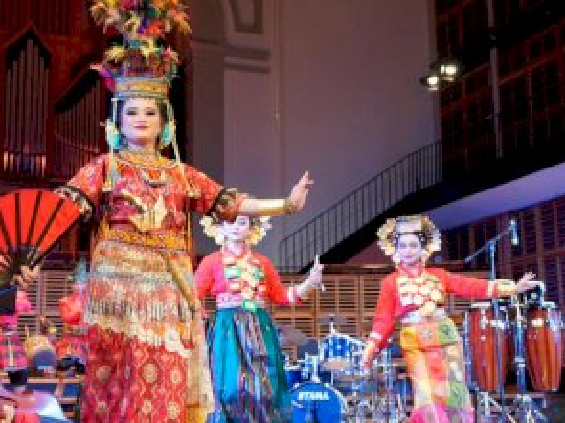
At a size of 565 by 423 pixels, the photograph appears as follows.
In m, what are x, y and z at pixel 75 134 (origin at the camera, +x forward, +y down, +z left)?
(14.15, -1.14, 3.07)

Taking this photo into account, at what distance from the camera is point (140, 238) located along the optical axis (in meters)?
3.55

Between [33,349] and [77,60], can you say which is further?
[77,60]

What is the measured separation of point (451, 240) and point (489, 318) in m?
6.94

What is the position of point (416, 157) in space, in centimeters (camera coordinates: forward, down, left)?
(1523, -86, -214)

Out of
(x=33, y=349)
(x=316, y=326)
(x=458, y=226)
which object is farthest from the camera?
(x=458, y=226)

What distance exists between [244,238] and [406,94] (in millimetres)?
9938

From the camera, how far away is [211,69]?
14148mm

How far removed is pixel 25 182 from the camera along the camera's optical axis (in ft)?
44.4

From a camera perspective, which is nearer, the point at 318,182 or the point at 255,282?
the point at 255,282

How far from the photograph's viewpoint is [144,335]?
133 inches

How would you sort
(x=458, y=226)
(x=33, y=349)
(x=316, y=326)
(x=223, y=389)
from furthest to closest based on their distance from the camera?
(x=458, y=226), (x=316, y=326), (x=33, y=349), (x=223, y=389)

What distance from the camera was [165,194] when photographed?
3.64 metres

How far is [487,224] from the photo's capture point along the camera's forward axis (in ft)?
47.8

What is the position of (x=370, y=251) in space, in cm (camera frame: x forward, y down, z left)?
(1438, 61, -133)

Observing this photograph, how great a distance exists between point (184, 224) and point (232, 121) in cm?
1057

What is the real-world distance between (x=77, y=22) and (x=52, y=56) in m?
0.73

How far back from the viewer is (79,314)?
3.62 m

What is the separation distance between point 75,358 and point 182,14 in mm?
6004

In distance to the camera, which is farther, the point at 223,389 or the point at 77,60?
the point at 77,60

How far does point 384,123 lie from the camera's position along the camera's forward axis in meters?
15.1

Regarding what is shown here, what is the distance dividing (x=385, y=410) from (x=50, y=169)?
6.67m

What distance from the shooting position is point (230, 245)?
5976mm
